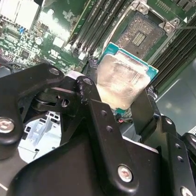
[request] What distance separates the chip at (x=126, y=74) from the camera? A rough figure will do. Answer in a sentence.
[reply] The camera sees the chip at (x=126, y=74) at a depth of 0.14 metres.
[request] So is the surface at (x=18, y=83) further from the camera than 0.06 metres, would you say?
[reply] Yes
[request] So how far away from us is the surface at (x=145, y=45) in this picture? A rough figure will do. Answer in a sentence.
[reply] Relative to the camera, the surface at (x=145, y=45) sits at a depth of 0.26 metres.
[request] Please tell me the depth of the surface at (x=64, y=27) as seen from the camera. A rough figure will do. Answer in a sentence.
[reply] The picture puts the surface at (x=64, y=27) at a depth of 0.26 metres.
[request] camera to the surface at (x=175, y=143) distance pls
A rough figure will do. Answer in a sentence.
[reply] The surface at (x=175, y=143) appears at a camera distance of 0.09 metres.
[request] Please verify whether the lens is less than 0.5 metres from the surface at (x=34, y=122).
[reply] Yes
